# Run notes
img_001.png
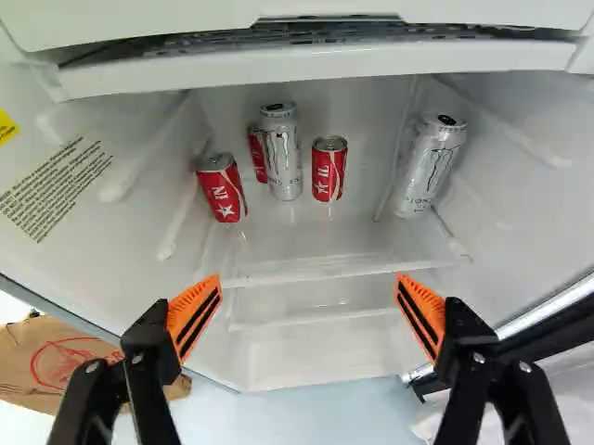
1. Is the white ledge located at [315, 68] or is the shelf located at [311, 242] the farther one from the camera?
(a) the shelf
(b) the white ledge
(a) the shelf
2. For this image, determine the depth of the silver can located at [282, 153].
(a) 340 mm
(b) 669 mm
(a) 340 mm
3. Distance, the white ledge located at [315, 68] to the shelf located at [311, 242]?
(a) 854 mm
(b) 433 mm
(b) 433 mm
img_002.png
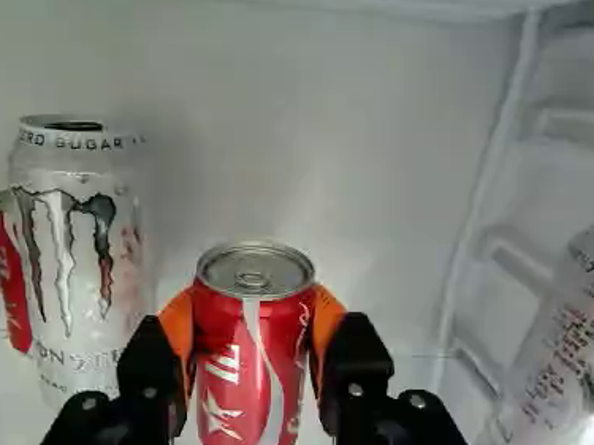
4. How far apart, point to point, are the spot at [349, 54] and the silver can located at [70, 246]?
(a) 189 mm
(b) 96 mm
(a) 189 mm
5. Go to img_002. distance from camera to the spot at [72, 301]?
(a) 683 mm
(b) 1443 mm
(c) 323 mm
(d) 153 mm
(d) 153 mm
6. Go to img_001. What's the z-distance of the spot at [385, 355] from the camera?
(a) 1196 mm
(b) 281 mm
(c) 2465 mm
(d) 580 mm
(d) 580 mm
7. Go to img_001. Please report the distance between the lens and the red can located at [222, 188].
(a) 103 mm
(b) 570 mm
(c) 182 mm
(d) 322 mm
(d) 322 mm
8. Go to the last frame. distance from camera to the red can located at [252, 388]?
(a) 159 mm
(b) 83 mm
(a) 159 mm
